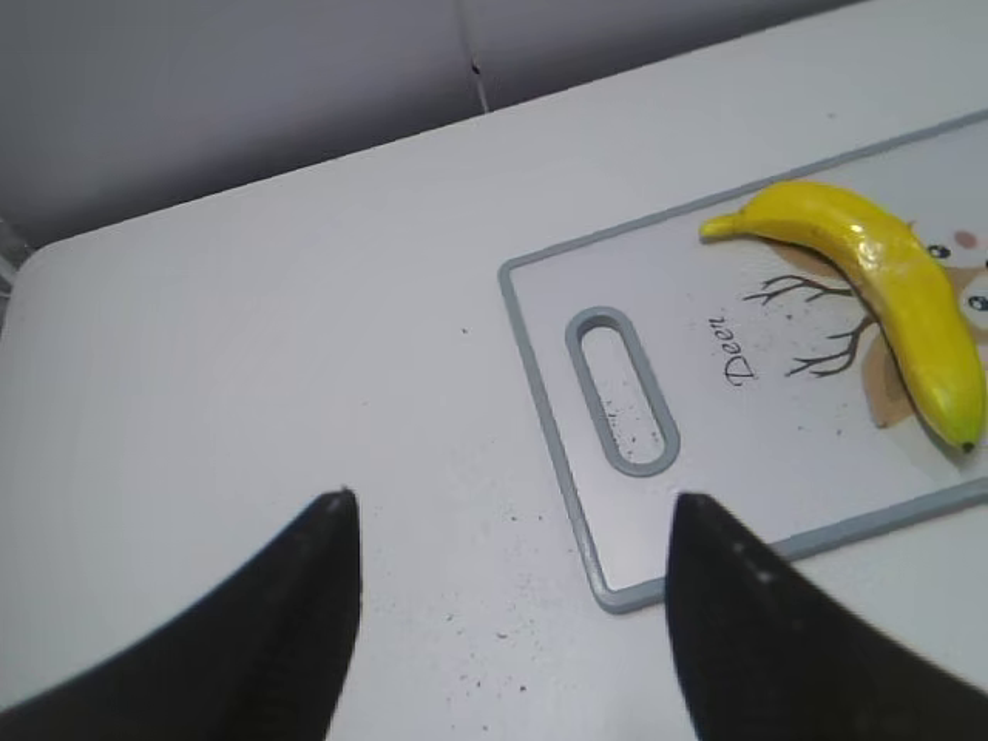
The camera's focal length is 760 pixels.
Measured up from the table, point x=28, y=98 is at 9.6 centimetres.
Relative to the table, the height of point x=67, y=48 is 11.9 centimetres.
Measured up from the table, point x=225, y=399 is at 0.0 centimetres.
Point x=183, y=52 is 9.2 centimetres above the table.
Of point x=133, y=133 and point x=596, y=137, point x=133, y=133 is higher.
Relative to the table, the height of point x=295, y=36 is 7.8 centimetres.
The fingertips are 26.0 centimetres off the table.
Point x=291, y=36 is 7.9 centimetres above the table.
